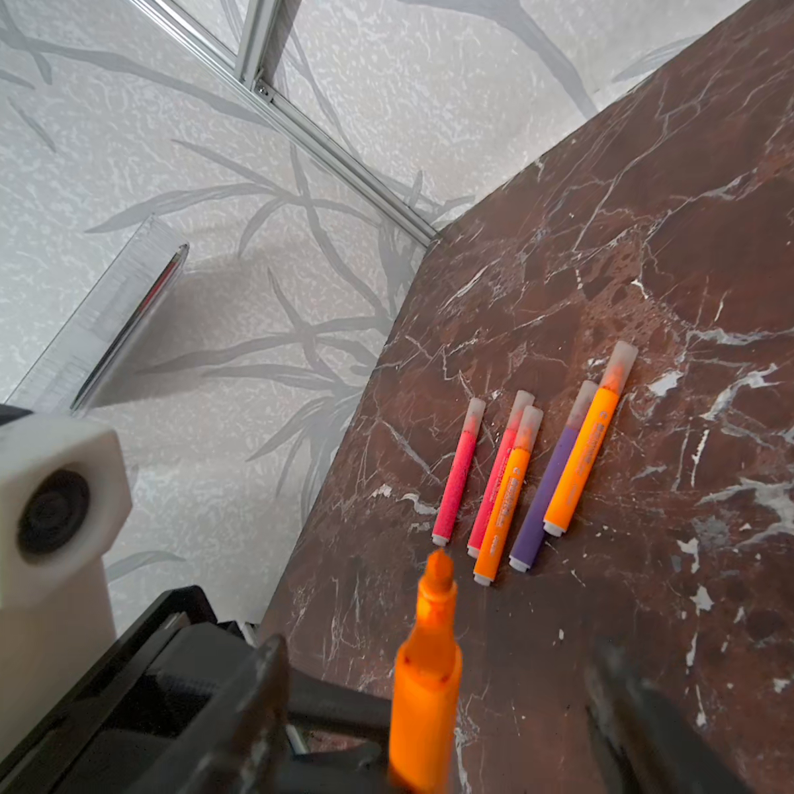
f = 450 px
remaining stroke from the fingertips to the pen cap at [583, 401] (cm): 22
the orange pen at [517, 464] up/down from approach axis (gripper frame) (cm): 11 down
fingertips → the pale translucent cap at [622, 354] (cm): 27
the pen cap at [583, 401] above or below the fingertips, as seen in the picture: above
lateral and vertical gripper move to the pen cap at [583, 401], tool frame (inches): 4 right, then 2 down
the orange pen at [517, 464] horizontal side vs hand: right
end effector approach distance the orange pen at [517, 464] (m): 0.23
